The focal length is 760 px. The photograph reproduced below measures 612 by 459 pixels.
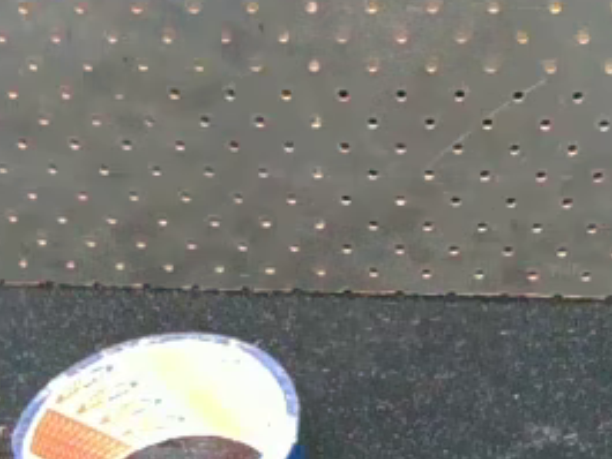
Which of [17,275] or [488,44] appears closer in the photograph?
[488,44]

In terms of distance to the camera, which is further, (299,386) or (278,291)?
(278,291)

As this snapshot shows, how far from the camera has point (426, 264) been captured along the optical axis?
37.1 centimetres

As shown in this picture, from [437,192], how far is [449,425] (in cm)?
10.8

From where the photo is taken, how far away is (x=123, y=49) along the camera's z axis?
345mm

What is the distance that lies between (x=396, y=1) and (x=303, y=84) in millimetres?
55

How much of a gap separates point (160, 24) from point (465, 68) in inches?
5.34

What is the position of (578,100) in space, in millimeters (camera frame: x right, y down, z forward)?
(120, -57, 323)

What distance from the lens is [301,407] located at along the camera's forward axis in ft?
1.055

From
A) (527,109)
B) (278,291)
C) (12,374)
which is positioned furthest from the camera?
(278,291)

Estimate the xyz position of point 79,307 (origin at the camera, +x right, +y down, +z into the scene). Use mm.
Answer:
(-113, 39, 392)

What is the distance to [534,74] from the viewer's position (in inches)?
12.62

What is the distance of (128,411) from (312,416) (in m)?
0.074

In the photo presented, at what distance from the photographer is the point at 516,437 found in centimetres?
29.8

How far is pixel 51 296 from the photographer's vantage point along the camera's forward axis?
1.316ft

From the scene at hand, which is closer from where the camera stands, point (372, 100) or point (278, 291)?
point (372, 100)

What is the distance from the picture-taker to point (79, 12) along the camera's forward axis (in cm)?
34.0

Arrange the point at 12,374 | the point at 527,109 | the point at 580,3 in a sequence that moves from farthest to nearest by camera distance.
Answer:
the point at 12,374, the point at 527,109, the point at 580,3

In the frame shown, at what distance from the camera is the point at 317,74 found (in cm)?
33.6

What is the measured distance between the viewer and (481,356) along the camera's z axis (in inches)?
13.36

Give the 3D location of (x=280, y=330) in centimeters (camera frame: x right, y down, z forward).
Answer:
(-1.1, 4.8, 36.6)

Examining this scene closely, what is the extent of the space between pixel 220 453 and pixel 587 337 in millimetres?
173

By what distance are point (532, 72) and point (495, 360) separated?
12.9 cm
